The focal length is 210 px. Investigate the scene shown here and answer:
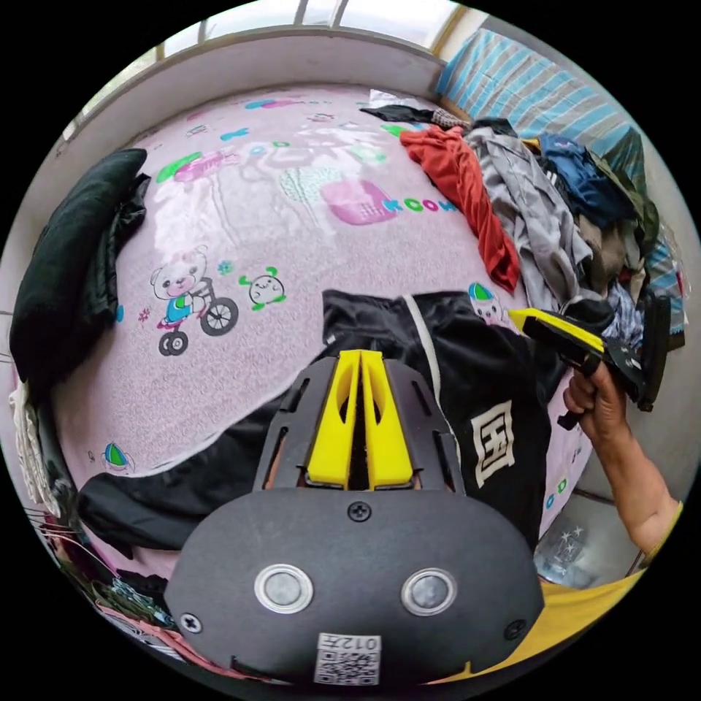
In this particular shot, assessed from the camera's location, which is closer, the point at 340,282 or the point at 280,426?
the point at 280,426

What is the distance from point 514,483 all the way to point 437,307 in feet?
1.170

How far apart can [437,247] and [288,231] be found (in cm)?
27.2

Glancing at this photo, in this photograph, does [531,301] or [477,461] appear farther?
[531,301]

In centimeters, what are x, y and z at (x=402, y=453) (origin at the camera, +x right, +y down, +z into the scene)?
(1.8, 3.5, 6.8)

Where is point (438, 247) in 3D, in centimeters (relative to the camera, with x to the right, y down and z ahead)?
(16.3, -20.9, 34.2)

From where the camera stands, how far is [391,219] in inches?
13.05

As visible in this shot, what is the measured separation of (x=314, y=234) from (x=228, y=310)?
0.582 ft

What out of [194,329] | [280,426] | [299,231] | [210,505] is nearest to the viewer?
[280,426]

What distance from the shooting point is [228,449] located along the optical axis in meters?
0.189

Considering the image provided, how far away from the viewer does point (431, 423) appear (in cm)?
7.8

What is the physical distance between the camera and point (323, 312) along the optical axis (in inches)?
10.64

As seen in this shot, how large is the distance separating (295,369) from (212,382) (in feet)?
0.372

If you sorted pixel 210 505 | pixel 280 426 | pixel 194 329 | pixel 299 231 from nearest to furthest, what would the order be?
1. pixel 280 426
2. pixel 210 505
3. pixel 194 329
4. pixel 299 231

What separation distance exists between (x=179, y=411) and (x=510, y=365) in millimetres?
477

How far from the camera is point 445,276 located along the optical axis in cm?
33.1

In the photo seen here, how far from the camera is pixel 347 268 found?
29.4cm

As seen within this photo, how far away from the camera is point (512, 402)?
286 millimetres

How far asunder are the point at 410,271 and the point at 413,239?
2.96 inches

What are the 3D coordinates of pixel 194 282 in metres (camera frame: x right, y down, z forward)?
(-0.241, -0.111, 0.245)

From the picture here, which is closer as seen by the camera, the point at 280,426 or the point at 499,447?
the point at 280,426

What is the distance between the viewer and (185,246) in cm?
24.9

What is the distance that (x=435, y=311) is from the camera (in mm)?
279
